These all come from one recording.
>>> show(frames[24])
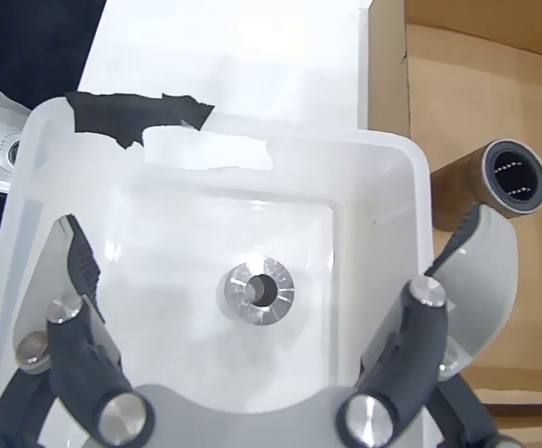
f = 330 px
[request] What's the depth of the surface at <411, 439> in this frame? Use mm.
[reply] 151 mm
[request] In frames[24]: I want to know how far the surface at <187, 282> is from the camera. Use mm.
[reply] 234 mm
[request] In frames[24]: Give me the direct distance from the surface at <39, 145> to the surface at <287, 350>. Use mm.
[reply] 194 mm
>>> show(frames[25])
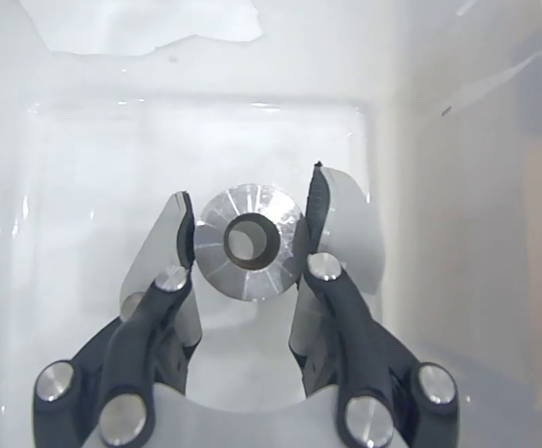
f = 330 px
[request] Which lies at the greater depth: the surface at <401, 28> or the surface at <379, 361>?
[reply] The surface at <401, 28>
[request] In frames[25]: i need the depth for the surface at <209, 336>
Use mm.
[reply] 155 mm
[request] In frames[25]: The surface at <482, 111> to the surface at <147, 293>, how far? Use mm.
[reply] 108 mm
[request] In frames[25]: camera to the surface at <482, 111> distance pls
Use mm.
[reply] 94 mm
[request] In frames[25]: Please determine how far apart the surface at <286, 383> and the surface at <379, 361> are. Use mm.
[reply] 98 mm
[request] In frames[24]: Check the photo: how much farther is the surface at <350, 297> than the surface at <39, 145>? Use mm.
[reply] 90 mm
